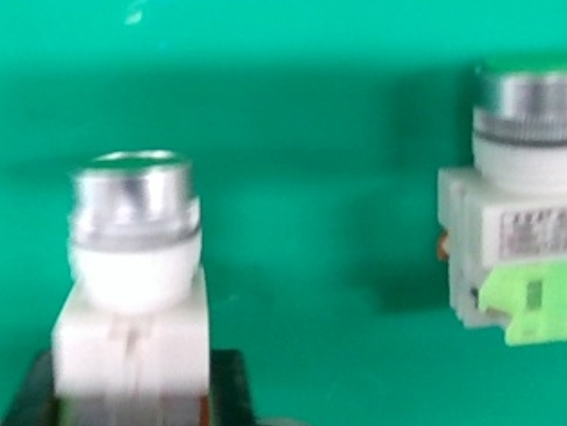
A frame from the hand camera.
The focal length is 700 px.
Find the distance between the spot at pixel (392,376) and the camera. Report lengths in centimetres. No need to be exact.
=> Roughly 20 centimetres.
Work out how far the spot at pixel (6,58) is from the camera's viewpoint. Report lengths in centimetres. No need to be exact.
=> Around 16 centimetres.
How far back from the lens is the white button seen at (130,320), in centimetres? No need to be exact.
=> I'd say 14 centimetres.
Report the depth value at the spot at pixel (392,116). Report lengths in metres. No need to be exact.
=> 0.18 metres from the camera.
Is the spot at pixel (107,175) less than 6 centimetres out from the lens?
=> No.
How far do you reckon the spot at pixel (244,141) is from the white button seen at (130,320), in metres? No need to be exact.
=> About 0.06 metres, straight-line.
